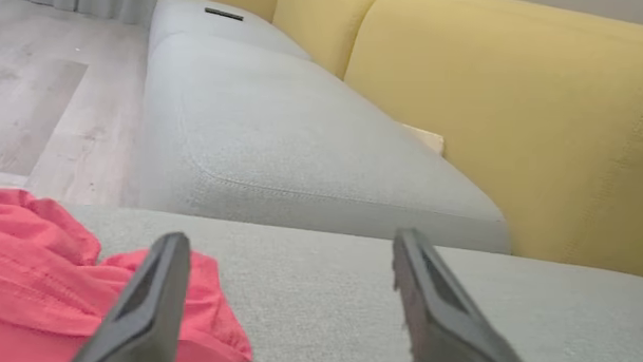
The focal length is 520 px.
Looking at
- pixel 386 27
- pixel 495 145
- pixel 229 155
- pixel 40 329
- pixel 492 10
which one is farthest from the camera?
pixel 386 27

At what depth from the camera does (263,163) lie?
2.382 feet

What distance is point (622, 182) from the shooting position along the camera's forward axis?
799 millimetres

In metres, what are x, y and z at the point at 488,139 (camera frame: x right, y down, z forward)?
(0.327, -0.080, 1.041)

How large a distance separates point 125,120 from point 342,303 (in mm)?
1542

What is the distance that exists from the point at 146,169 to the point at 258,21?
1.497 metres

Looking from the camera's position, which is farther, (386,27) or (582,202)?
(386,27)

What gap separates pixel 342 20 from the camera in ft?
6.104

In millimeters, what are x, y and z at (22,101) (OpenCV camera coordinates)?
(-974, -260, 1623)

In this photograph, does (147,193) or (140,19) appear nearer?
(147,193)

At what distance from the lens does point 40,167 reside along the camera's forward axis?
1.248 m

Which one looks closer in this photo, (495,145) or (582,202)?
(582,202)

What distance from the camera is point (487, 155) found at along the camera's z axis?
1031 mm

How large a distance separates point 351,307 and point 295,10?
2.281 m

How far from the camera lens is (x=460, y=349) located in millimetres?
76

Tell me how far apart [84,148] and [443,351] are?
152.6cm

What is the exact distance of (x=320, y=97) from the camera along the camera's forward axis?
3.769 ft

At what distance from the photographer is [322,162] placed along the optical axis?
777 mm

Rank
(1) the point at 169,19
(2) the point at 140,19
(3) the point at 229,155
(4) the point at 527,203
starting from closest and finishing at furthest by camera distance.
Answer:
(3) the point at 229,155 < (4) the point at 527,203 < (1) the point at 169,19 < (2) the point at 140,19

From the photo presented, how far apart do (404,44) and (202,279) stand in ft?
4.100

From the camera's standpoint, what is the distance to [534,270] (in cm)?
57.6

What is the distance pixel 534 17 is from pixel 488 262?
68.2cm

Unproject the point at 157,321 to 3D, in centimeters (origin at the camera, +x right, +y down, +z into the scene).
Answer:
(-2.6, 2.2, 7.9)
